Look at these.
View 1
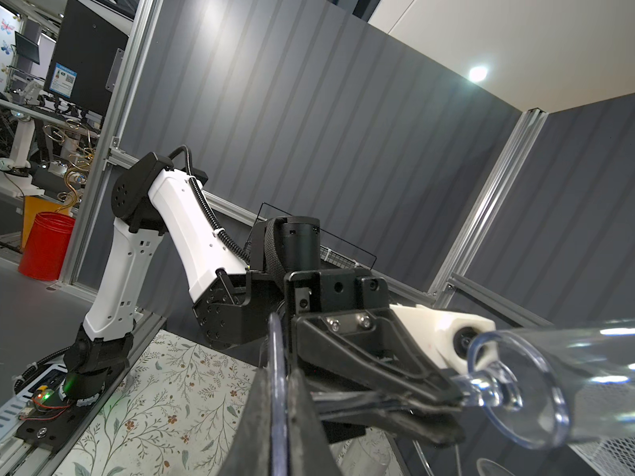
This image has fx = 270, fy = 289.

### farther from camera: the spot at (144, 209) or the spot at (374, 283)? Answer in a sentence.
Of the spot at (144, 209) and the spot at (374, 283), the one farther from the camera is the spot at (144, 209).

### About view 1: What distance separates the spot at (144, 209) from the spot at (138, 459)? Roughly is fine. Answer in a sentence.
From the spot at (144, 209) to the spot at (138, 459) it is 39 cm.

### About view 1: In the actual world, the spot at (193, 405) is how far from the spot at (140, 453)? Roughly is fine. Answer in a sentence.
As the crow flies, the spot at (193, 405) to the spot at (140, 453) is 13 cm.

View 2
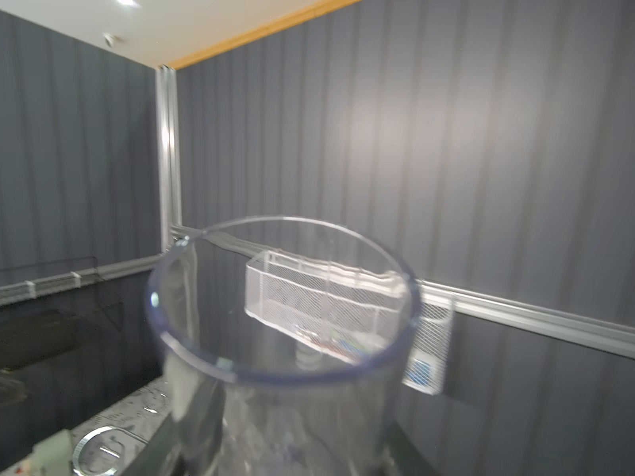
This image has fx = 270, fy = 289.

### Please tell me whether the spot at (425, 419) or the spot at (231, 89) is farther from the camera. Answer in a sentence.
From the camera's viewpoint, the farther of the spot at (425, 419) and the spot at (231, 89) is the spot at (231, 89).

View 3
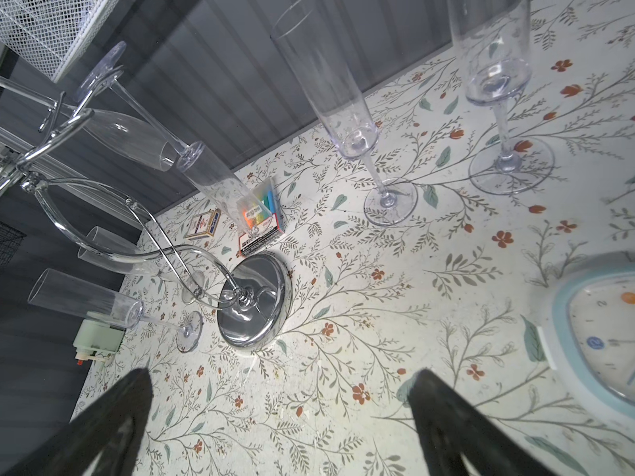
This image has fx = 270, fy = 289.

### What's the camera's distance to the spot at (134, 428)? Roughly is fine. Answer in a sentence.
In this image, the depth of the spot at (134, 428) is roughly 7 cm.

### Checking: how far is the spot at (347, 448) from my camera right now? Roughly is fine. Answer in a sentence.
From the lens, the spot at (347, 448) is about 28 cm away.

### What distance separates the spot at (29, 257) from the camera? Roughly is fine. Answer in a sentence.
The depth of the spot at (29, 257) is 59 cm.

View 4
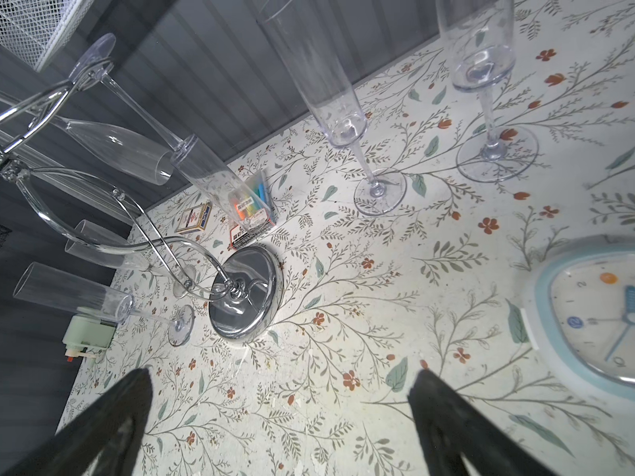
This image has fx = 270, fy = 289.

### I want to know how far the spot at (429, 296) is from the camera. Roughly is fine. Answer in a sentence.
Measured from the camera, the spot at (429, 296) is 30 cm away.

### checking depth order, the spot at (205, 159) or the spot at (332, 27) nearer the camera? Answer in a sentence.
Of the spot at (205, 159) and the spot at (332, 27), nearest the camera position is the spot at (205, 159).

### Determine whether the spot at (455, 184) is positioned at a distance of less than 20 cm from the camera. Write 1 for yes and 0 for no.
0

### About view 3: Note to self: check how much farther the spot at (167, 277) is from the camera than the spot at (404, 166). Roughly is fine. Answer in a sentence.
The camera's distance to the spot at (167, 277) is greater than its distance to the spot at (404, 166) by 21 cm.

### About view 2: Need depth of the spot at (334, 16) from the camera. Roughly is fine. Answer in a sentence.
In camera coordinates, the spot at (334, 16) has a depth of 52 cm.

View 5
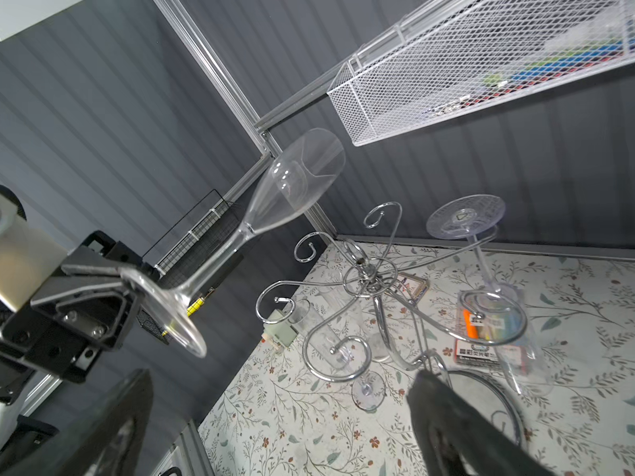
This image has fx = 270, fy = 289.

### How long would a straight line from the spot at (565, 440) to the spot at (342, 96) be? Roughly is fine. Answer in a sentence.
The straight-line distance between the spot at (565, 440) and the spot at (342, 96) is 54 cm.

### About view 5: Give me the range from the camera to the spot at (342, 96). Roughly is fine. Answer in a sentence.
The spot at (342, 96) has a depth from the camera of 45 cm.

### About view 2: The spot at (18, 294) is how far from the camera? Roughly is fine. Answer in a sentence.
The image puts the spot at (18, 294) at a depth of 52 cm.

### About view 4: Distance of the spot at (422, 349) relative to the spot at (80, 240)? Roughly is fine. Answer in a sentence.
The spot at (80, 240) and the spot at (422, 349) are 34 cm apart.

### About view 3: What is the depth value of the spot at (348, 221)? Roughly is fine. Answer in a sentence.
From the lens, the spot at (348, 221) is about 41 cm away.

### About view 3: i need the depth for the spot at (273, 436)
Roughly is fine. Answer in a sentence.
The estimated depth of the spot at (273, 436) from the camera is 32 cm.

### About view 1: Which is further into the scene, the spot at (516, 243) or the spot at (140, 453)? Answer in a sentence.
Ranking the spot at (516, 243) and the spot at (140, 453) by depth, the farther comes out as the spot at (516, 243).

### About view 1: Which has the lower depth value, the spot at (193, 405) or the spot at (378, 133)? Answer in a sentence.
Of the spot at (378, 133) and the spot at (193, 405), the one nearer the lens is the spot at (193, 405).

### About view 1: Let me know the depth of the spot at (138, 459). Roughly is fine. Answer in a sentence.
Along the camera's viewing axis, the spot at (138, 459) is 42 cm out.

